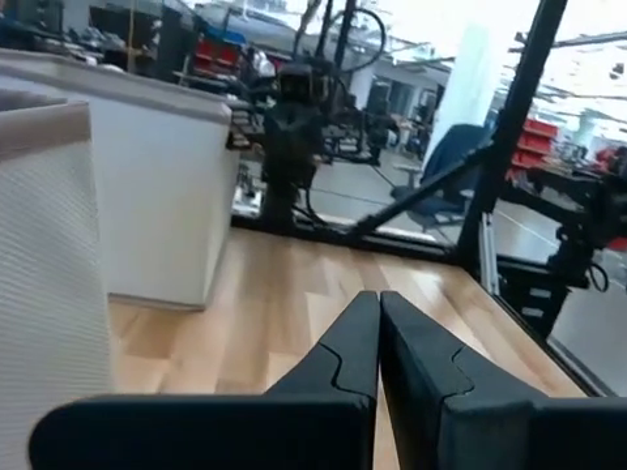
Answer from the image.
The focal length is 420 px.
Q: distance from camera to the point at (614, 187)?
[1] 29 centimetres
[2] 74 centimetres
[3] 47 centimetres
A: 2
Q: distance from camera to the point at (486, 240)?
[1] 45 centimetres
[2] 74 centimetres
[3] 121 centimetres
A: 2
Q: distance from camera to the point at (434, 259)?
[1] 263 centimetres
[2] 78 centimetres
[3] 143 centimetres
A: 2
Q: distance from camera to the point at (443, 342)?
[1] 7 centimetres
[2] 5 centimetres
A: 1
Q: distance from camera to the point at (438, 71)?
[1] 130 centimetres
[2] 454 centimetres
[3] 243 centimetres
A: 2
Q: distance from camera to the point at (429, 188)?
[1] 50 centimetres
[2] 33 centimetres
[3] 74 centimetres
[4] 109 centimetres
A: 3
